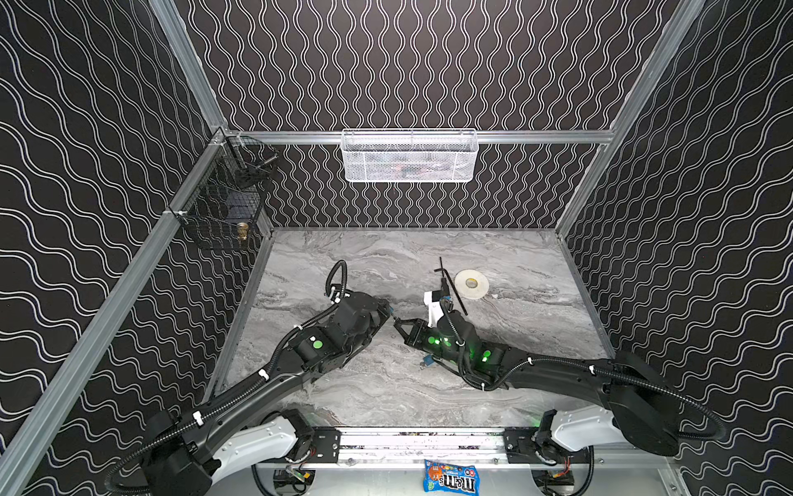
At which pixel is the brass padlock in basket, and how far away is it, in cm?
(242, 226), 82.4 cm
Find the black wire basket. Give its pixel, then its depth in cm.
(220, 210), 95.0 cm
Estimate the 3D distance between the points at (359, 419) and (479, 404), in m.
0.32
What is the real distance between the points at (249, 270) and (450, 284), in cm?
73.4
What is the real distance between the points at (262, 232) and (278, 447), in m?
0.86
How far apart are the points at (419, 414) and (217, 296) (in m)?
0.68
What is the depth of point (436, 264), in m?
1.12
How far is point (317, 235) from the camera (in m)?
1.20
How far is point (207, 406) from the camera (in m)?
0.44
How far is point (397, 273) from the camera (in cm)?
109.1
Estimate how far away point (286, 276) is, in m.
1.09
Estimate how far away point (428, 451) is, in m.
0.76
